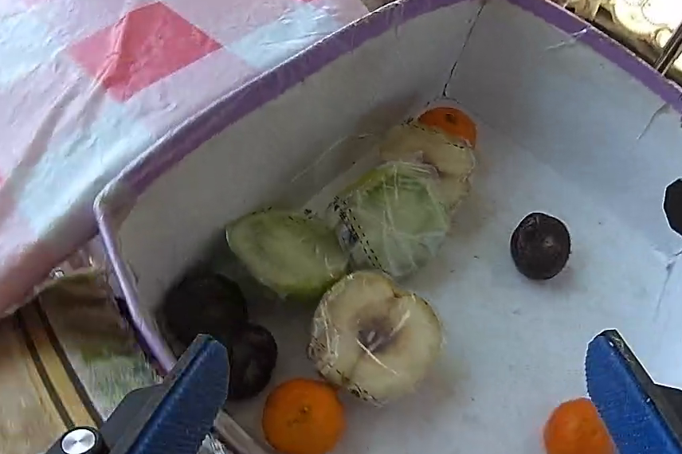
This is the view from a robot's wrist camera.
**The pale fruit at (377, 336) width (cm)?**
It's about 6 cm across.

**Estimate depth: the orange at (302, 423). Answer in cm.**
Its depth is about 19 cm.

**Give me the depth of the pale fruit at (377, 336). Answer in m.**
Its depth is about 0.23 m.

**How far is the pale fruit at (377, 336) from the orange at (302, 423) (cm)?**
Best guess: 6 cm.

